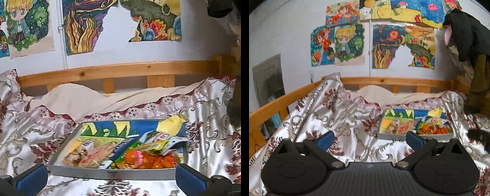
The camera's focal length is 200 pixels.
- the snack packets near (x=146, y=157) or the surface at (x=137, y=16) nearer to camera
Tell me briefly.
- The snack packets near (x=146, y=157) is in front.
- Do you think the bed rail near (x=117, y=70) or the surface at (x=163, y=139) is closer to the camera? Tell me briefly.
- It's the surface at (x=163, y=139).
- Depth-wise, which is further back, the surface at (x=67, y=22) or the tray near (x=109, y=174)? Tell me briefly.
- That's the surface at (x=67, y=22).
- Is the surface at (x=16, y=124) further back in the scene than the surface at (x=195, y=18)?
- no
